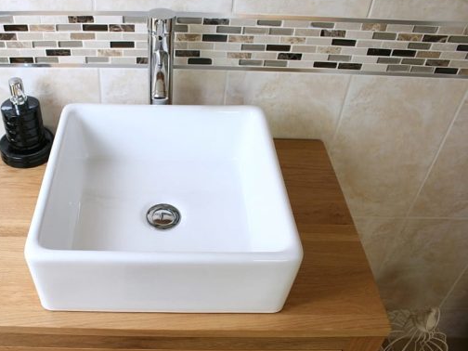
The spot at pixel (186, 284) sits 3.6 ft from the camera.
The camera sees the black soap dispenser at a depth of 4.3 ft.
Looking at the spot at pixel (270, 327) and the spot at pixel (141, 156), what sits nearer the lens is the spot at pixel (270, 327).
